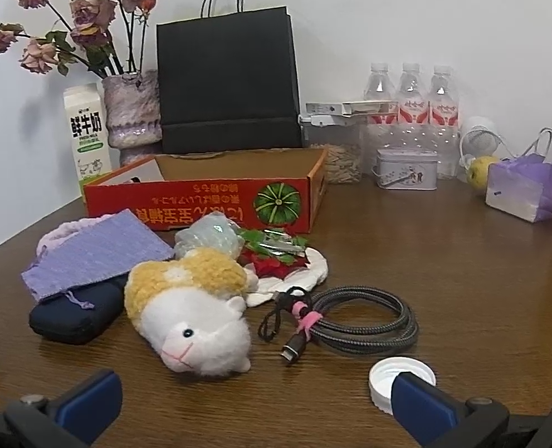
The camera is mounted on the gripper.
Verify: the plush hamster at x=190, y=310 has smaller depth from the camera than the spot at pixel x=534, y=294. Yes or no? Yes
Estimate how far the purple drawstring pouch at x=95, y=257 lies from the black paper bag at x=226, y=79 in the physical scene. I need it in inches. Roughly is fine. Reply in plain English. A straight line from the black paper bag at x=226, y=79 to the purple drawstring pouch at x=95, y=257 would be 18in long.
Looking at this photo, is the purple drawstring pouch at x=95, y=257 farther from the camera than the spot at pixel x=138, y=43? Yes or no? No
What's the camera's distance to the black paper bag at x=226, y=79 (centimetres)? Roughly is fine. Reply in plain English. The black paper bag at x=226, y=79 has a depth from the camera of 71cm.
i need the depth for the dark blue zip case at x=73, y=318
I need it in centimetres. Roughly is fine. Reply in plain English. The z-distance from the camera to the dark blue zip case at x=73, y=318 is 30cm.
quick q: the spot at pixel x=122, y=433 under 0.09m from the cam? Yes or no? No
